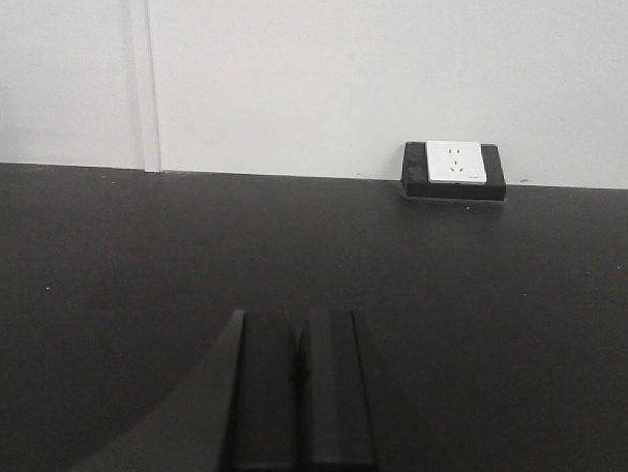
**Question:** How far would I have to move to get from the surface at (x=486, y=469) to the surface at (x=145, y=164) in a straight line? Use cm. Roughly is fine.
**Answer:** 71

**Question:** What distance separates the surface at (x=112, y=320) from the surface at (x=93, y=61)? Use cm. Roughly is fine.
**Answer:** 51

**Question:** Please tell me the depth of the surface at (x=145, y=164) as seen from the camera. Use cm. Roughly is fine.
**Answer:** 85

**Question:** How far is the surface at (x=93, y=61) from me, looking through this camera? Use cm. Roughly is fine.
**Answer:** 78

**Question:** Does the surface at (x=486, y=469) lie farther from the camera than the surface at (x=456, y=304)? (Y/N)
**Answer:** N

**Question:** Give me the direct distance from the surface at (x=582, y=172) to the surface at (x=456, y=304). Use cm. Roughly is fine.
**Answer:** 49

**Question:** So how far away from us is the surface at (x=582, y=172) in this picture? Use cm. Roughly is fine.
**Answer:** 84

